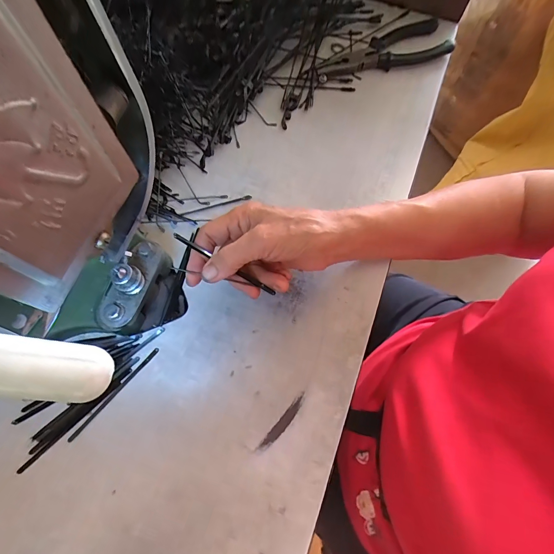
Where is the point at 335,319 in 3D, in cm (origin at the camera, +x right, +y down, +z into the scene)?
(5.7, 4.0, 31.8)

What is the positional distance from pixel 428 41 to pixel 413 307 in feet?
1.17

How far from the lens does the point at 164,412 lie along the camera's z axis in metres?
0.29

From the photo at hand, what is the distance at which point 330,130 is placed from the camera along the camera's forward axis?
1.288 ft

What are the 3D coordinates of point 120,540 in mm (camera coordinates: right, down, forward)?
(-123, 207, 259)

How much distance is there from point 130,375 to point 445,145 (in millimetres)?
1330

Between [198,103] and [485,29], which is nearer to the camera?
[198,103]

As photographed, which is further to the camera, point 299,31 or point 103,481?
point 299,31

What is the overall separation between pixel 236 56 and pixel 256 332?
313mm

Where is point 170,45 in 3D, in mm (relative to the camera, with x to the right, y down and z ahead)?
(-121, -264, 376)

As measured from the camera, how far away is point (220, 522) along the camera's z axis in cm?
26.3

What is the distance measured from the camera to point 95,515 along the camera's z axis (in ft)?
0.87

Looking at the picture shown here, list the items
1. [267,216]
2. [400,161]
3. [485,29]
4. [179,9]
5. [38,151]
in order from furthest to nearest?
[485,29]
[179,9]
[400,161]
[267,216]
[38,151]

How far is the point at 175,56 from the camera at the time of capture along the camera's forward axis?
1.220 ft

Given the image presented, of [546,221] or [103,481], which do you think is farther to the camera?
[546,221]

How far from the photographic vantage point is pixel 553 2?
33.62 inches

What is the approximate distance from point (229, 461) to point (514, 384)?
8.67 inches

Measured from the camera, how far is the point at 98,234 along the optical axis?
17.8cm

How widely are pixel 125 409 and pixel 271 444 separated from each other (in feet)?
0.43

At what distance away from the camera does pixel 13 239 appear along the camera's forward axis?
0.13m

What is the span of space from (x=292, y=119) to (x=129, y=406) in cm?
34.9

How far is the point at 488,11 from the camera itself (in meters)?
0.94

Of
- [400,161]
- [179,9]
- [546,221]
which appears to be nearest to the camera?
[546,221]
